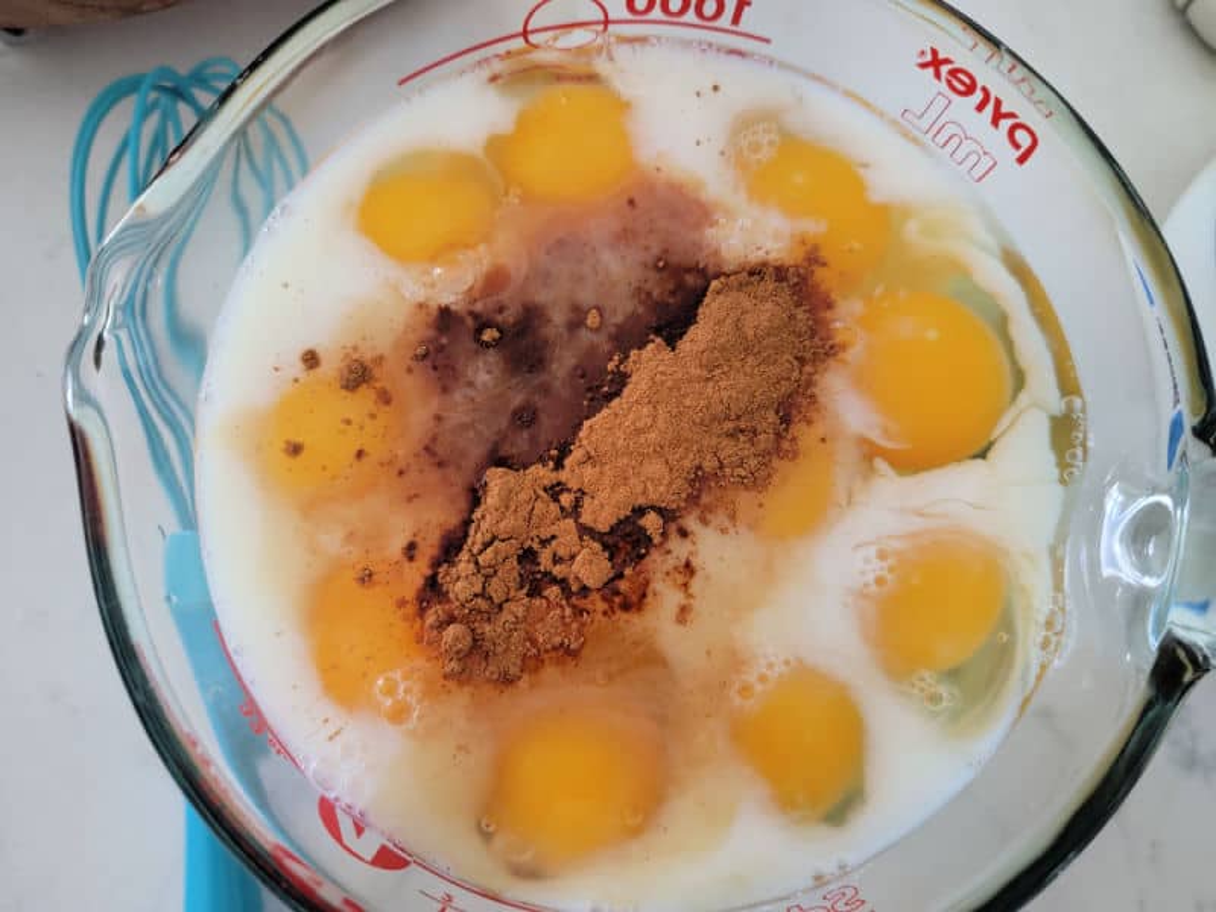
Range to the pile of cinnamon powder? Report lengths in cm.
29.0
More than 14 cm between the camera and the point at x=386, y=529? Write 1 for yes and 0 for no.
1
Not the pixel distance, the real one: how far is the pile of cinnamon powder @ x=628, y=476 from the egg yolk @ x=931, y=379? Report lengths in cm.
7.0
Is distance camera to the raw egg @ x=573, y=783 smaller than 20 cm? Write 1 for yes and 0 for no.
0
Let me check the distance from the raw egg @ x=573, y=783 to the point at x=28, y=91. Report lengths in cm.
20.8
Is the egg yolk @ x=931, y=379 nearer than 20 cm to the camera or not? Write 1 for yes and 0 for no.
0
distance from camera to the point at x=1054, y=210? Report lengths in cm.
30.1
